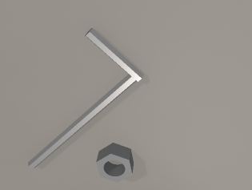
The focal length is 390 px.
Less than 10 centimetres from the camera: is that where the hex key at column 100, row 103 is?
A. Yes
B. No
B
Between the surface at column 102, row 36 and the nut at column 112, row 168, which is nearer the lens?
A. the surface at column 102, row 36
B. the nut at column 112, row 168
A
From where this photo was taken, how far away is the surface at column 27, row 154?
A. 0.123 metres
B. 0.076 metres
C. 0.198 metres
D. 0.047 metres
C
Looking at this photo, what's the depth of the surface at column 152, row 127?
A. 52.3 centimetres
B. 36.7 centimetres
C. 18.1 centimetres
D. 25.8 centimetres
C
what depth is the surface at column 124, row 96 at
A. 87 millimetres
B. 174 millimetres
B
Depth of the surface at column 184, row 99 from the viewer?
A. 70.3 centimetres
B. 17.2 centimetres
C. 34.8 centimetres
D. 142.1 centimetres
B
